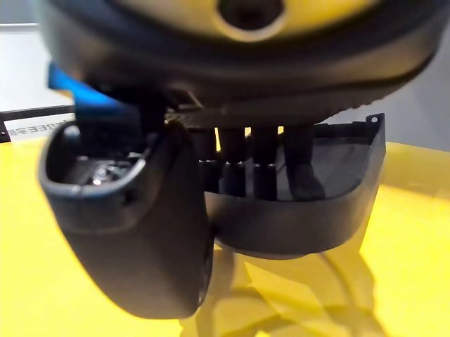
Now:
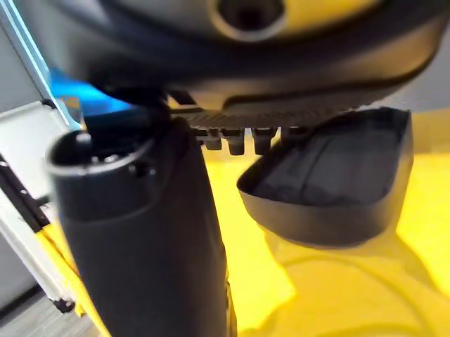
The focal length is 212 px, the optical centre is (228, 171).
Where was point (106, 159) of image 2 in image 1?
on the gripper
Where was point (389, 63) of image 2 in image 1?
on the gripper
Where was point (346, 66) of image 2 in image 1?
on the gripper
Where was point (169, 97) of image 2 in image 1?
on the gripper
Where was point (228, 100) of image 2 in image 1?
on the gripper
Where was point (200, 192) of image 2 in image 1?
on the gripper
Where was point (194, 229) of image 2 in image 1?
on the gripper
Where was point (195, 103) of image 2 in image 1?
on the gripper
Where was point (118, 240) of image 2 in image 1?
on the gripper
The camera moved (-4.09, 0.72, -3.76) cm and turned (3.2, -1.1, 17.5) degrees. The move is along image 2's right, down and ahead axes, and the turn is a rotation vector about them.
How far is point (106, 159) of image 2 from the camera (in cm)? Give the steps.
Same point in image 1: it moves with the camera, so can't triangulate
Estimated depth ~ 4.8 cm
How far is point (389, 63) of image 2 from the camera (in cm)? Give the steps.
Same point in image 1: it moves with the camera, so can't triangulate
Estimated depth ~ 5.2 cm
